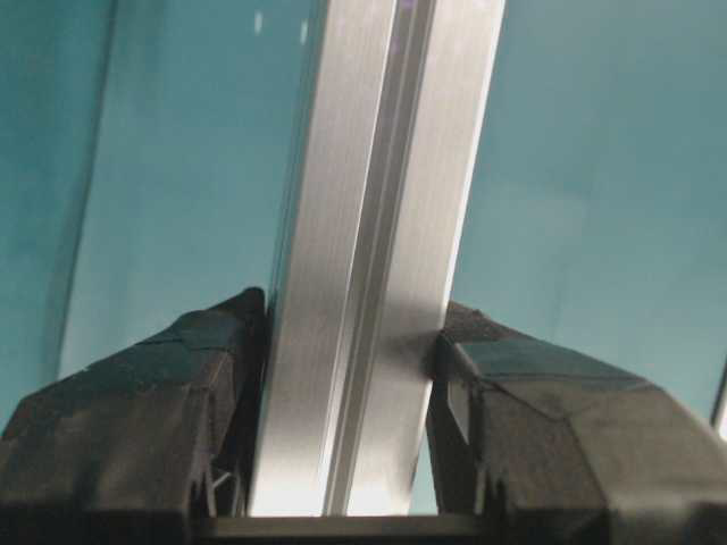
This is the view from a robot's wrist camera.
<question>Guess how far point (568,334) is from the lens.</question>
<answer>20.4 inches.</answer>
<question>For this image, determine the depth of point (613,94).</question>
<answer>19.5 inches.</answer>
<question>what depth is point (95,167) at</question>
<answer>18.4 inches.</answer>
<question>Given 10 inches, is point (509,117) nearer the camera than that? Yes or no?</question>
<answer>No.</answer>
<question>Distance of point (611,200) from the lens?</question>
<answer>20.0 inches.</answer>
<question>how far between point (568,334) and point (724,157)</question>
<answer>6.5 inches.</answer>
